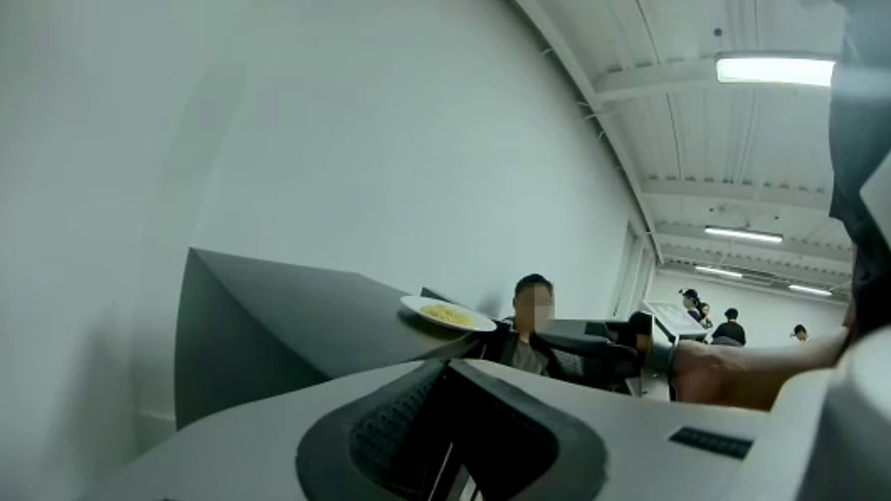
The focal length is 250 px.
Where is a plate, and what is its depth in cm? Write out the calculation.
Location: (479, 325)
Edges: (401, 301), (495, 329)
Span in the image = sqrt((495 - 401)**2 + (329 - 301)**2) = 98 px
Actual span ~ 15.4 cm
Distance = focal length * actual span / span in the image = 250 * 15.4 / 98 = 39.3 cm
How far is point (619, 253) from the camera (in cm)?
285.8
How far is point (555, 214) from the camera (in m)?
1.74
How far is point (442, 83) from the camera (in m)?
1.03
